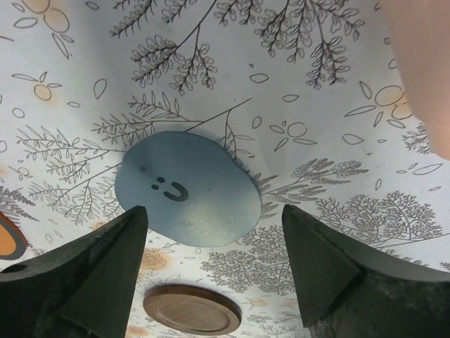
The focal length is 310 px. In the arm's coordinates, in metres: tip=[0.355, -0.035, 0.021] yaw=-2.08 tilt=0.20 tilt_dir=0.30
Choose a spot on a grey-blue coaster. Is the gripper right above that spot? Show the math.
Grey-blue coaster: pixel (181, 177)
Spot straight below the gripper: (219, 184)
Offset right in the image ≈ -0.021 m
Offset up in the image ≈ 0.003 m
Image right, in the arm's axes = (cos(yaw), sin(yaw)) = (cos(-2.08), sin(-2.08)) = (-0.487, -0.873)
Image up, in the arm's axes = (-sin(yaw), cos(yaw)) = (0.873, -0.487)
Move = offset right * image right + offset up * image up = -0.021 * (-0.487, -0.873) + 0.003 * (0.873, -0.487) = (0.013, 0.017) m
Goal = tip + move = (0.355, -0.035) + (0.013, 0.017) = (0.368, -0.018) m
Length of the move = sqrt(0.013^2 + 0.017^2) = 0.021 m
Lined up (within 0.02 m)? 0.021 >= 0.02, so no
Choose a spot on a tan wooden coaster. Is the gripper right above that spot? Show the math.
Tan wooden coaster: pixel (191, 309)
Spot straight below the gripper: (219, 184)
Offset right in the image ≈ -0.024 m
Offset up in the image ≈ -0.154 m
Image right, in the arm's axes = (cos(yaw), sin(yaw)) = (cos(-2.08), sin(-2.08)) = (-0.487, -0.873)
Image up, in the arm's axes = (-sin(yaw), cos(yaw)) = (0.873, -0.487)
Move = offset right * image right + offset up * image up = -0.024 * (-0.487, -0.873) + (-0.154) * (0.873, -0.487) = (-0.123, 0.096) m
Goal = tip + move = (0.355, -0.035) + (-0.123, 0.096) = (0.232, 0.061) m
Length of the move = sqrt((-0.123)^2 + 0.096^2) = 0.156 m
Lined up (within 0.02 m)? 0.156 >= 0.02, so no
